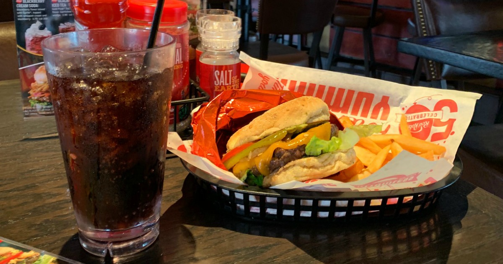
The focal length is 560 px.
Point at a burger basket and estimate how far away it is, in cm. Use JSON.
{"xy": [320, 200], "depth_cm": 48.5}
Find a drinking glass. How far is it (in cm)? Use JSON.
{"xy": [112, 130], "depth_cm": 42.2}
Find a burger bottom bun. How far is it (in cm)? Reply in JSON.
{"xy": [312, 167], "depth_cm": 50.6}
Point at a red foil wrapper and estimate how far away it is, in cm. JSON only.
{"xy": [234, 118], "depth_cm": 60.1}
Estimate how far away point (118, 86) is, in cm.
41.8
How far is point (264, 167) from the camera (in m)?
0.509
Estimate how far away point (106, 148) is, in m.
0.425
